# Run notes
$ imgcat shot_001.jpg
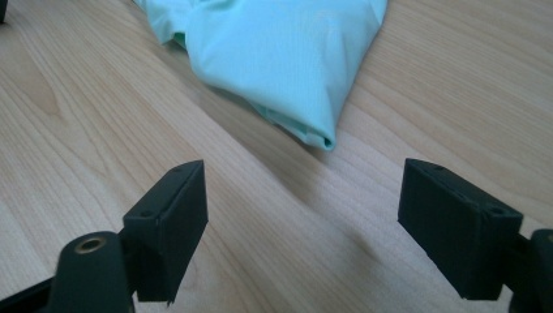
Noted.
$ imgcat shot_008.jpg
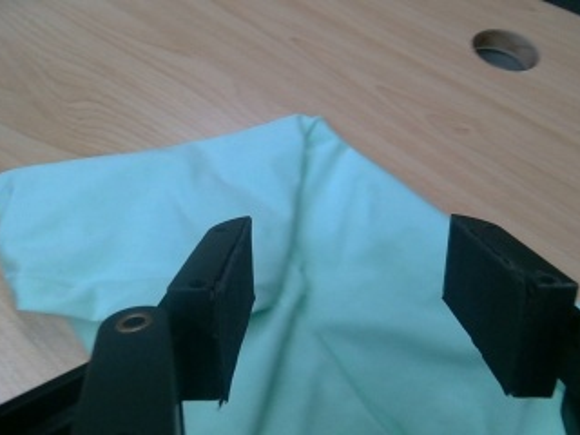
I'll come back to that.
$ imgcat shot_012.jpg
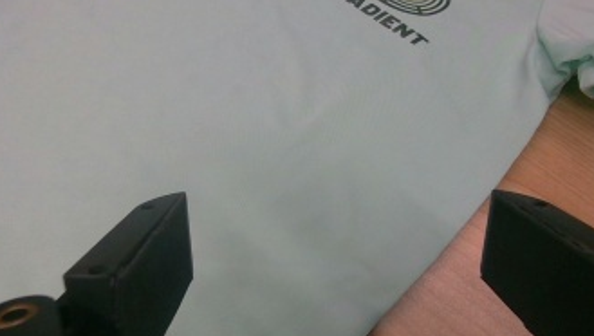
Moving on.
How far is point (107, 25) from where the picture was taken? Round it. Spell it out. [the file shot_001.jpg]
nineteen centimetres

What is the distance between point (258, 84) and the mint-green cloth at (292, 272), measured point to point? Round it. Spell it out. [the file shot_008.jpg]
fourteen centimetres

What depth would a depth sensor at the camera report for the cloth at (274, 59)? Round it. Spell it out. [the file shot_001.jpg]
thirteen centimetres

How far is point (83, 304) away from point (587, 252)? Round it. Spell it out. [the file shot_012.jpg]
nine centimetres

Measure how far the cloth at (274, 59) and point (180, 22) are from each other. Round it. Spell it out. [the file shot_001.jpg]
six centimetres

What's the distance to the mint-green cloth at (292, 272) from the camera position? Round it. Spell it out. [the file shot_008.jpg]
nineteen centimetres

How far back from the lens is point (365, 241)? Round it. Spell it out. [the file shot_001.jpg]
twelve centimetres

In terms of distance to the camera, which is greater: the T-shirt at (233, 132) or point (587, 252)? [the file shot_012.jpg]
the T-shirt at (233, 132)

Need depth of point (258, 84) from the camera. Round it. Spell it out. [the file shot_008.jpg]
twenty-six centimetres

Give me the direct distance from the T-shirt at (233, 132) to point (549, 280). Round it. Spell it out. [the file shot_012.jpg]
thirteen centimetres

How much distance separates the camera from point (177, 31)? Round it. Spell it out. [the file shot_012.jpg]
twenty centimetres

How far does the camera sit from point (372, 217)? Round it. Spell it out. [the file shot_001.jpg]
twelve centimetres

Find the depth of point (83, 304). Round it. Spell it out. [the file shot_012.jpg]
six centimetres

